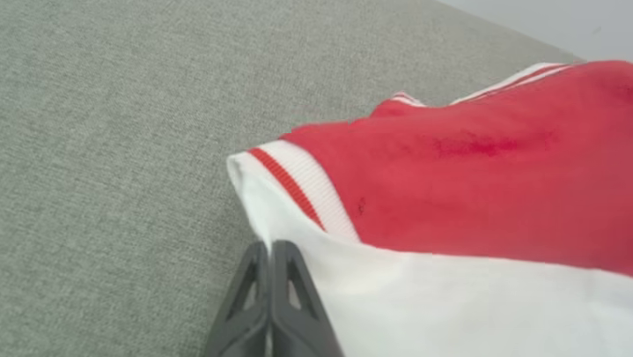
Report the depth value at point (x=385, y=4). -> Point (x=385, y=4) sits about 32.0cm away.
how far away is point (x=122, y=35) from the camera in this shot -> Approximately 19.5cm.
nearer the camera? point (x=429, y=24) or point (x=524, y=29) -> Point (x=429, y=24), by the look of it.
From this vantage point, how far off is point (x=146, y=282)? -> Roughly 12.0cm from the viewpoint.
